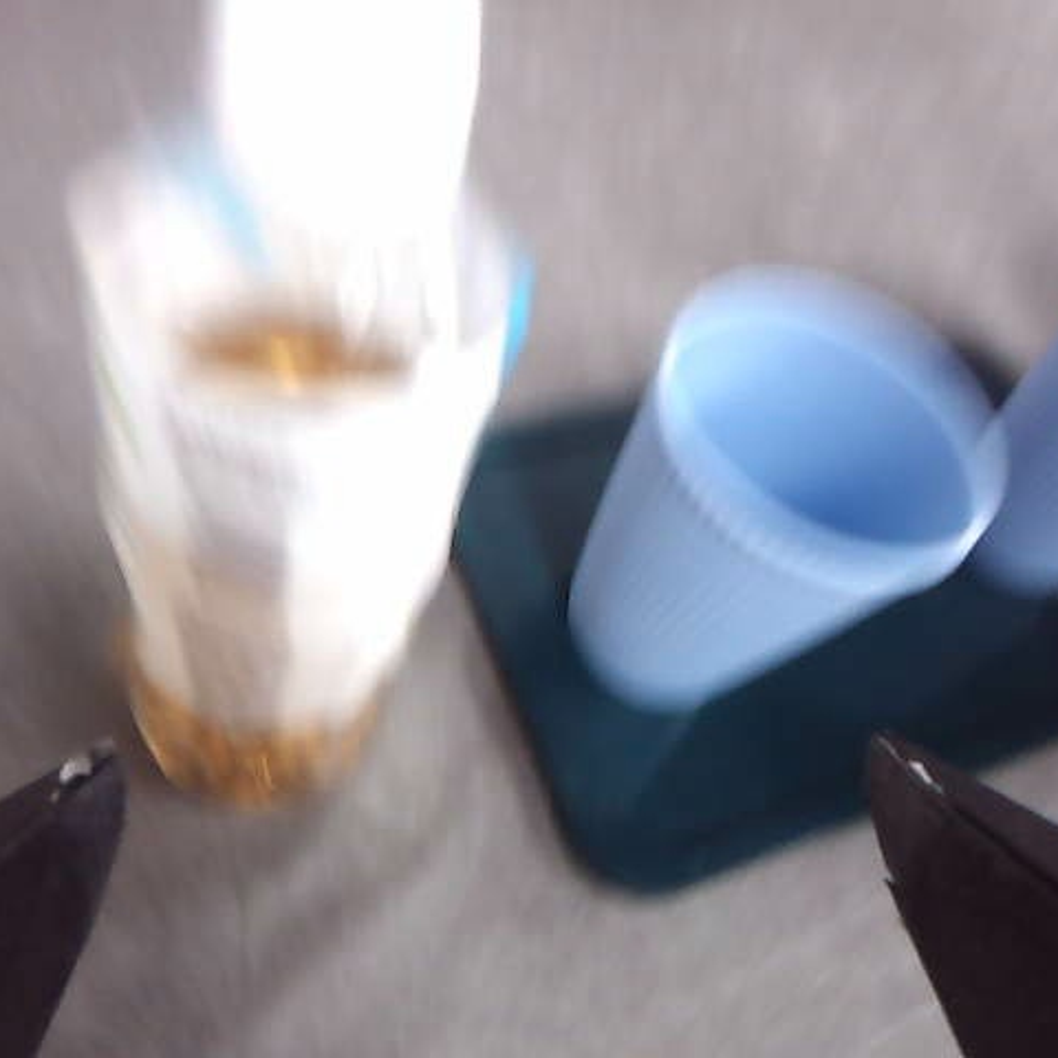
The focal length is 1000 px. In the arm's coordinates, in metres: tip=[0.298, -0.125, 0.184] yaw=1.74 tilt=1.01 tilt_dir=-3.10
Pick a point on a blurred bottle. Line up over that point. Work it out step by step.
Blurred bottle: pixel (298, 444)
Where the gripper would land: (380, 1021)
Error right in the picture: about -0.031 m
Error up in the picture: about 0.038 m
Picture right, in the arm's axes = (cos(yaw), sin(yaw)) = (cos(1.74), sin(1.74)) = (-0.168, 0.986)
Picture up, in the arm's axes = (-sin(yaw), cos(yaw)) = (-0.986, -0.168)
Move = error right * picture right + error up * picture up = -0.031 * (-0.168, 0.986) + 0.038 * (-0.986, -0.168) = (-0.032, -0.037) m
New position = tip + move = (0.298, -0.125) + (-0.032, -0.037) = (0.266, -0.162) m
Length of the move = sqrt((-0.032)^2 + (-0.037)^2) = 0.049 m
Lined up before moving (within 0.02 m)? 0.049 >= 0.02, so no
